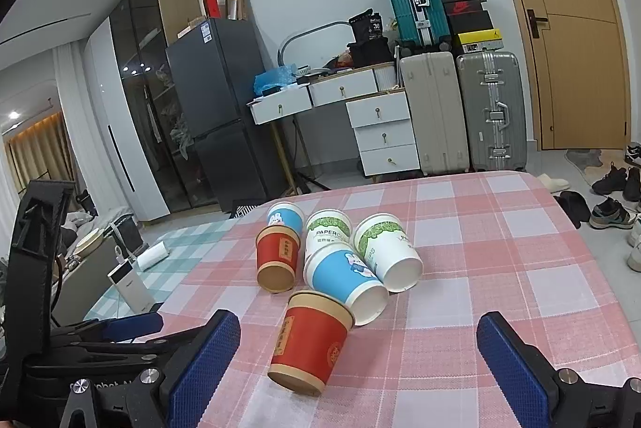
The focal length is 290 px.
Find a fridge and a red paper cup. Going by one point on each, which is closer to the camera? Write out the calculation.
Fridge: pixel (216, 61), depth: about 148.2 cm
Red paper cup: pixel (317, 324), depth: about 25.1 cm
Depths: 25.1 < 148.2
Answer: red paper cup
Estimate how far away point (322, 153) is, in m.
2.227
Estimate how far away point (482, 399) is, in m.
0.201
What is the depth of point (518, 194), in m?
0.473
